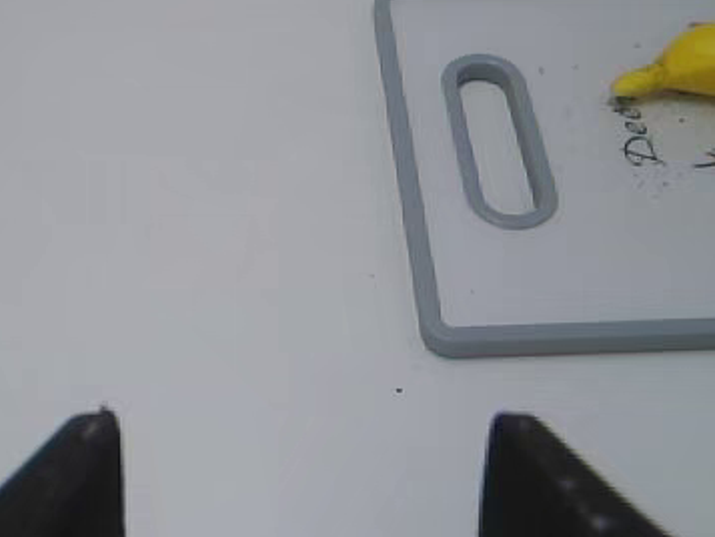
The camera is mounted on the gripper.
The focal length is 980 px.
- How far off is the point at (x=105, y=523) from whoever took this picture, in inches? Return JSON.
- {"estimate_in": 4.2}
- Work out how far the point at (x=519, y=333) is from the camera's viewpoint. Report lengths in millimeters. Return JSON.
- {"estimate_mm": 395}
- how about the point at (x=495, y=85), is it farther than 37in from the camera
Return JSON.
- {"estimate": false}
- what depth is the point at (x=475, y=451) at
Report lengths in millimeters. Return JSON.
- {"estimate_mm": 372}
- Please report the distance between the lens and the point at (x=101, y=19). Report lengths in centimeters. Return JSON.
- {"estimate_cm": 51.1}
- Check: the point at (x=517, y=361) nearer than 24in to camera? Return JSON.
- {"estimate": true}
